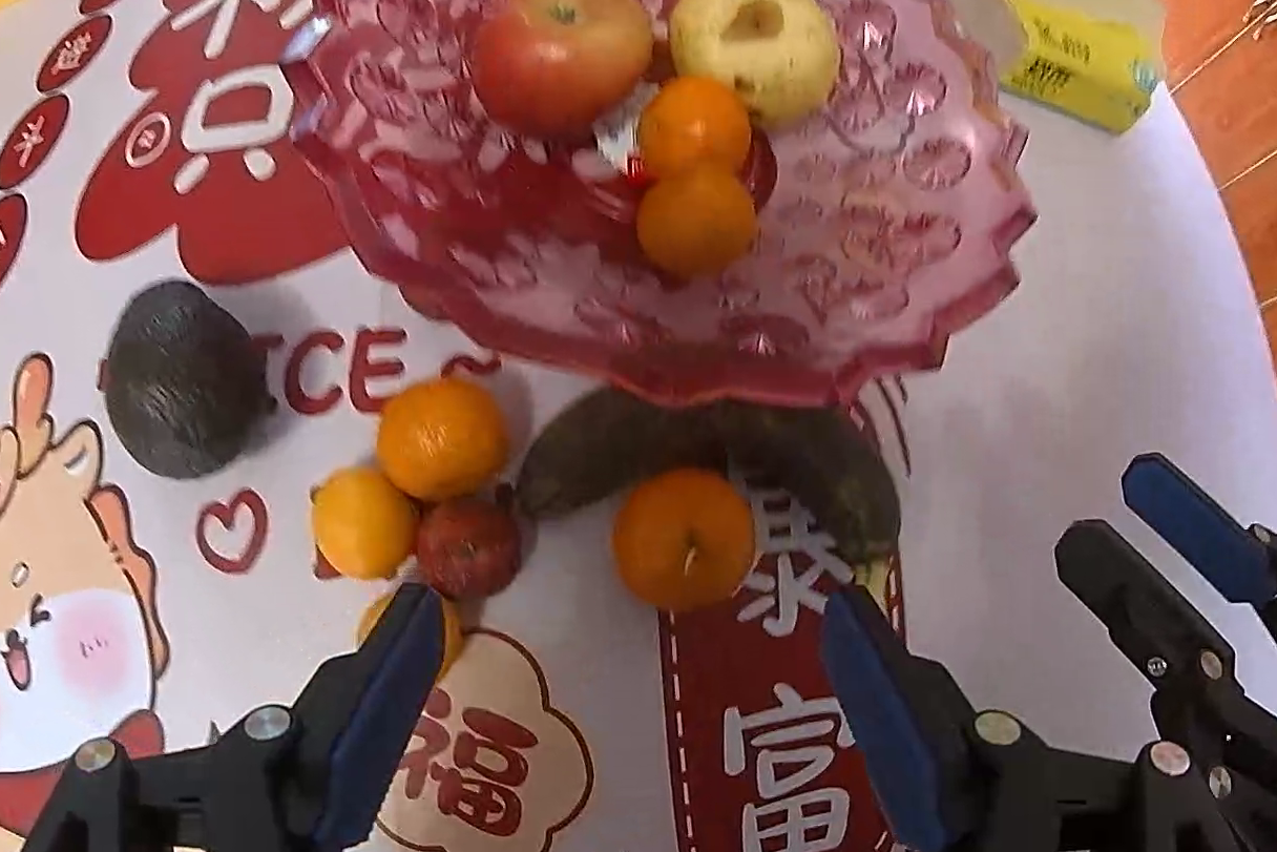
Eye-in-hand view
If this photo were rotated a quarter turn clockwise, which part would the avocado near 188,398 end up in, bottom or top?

top

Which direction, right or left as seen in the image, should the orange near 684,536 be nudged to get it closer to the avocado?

left

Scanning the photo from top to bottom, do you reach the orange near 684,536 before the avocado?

no

